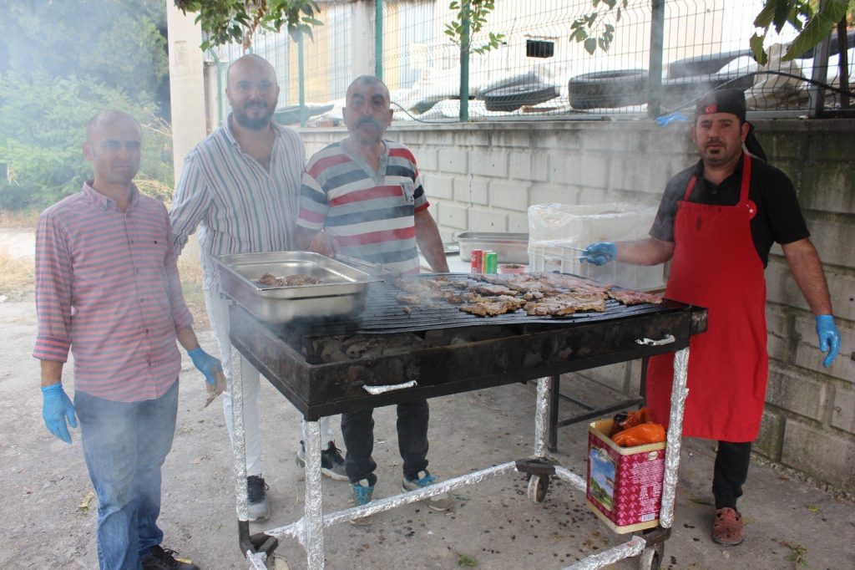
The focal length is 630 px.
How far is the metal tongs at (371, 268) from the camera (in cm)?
257.3
